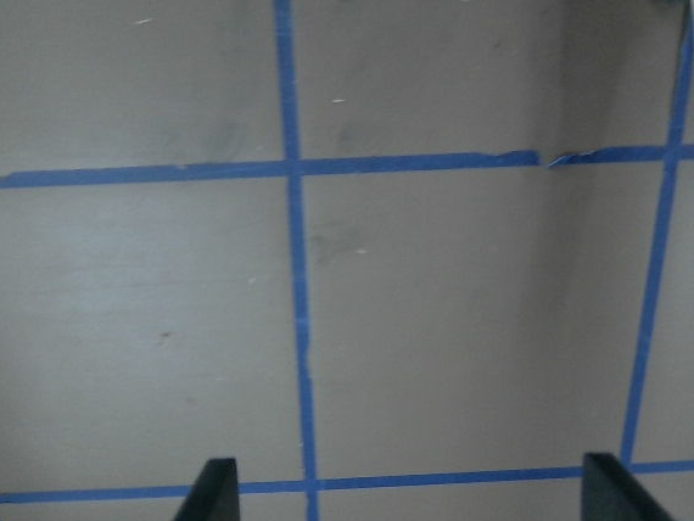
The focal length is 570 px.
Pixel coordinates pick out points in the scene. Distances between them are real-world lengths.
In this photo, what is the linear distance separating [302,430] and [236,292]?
115mm

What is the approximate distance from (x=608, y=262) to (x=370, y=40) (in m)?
0.210

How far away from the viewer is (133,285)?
1.233 ft

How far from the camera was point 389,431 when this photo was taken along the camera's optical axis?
16.22 inches

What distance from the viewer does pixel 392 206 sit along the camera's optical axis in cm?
35.9

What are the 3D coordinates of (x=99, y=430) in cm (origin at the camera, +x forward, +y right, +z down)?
(41.1, -17.8, 12.2)

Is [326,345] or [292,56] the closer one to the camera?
[292,56]

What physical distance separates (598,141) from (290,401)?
10.57 inches

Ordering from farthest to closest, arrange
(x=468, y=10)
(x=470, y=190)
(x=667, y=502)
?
(x=667, y=502) > (x=470, y=190) > (x=468, y=10)

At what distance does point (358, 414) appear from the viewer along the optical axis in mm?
407

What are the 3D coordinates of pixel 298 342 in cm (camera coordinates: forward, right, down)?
(38.9, -3.3, 5.7)

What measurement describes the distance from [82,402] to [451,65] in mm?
337

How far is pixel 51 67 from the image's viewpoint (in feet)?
1.094

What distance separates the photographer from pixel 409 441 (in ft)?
1.361

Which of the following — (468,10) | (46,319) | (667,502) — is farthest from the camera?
(667,502)

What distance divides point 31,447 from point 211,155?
0.843 ft

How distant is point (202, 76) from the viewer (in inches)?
13.18

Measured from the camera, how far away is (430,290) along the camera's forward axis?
1.239 feet

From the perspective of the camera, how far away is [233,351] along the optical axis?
0.391 m

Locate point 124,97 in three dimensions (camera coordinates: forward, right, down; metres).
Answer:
(0.339, -0.131, -0.096)

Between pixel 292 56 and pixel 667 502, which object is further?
pixel 667 502
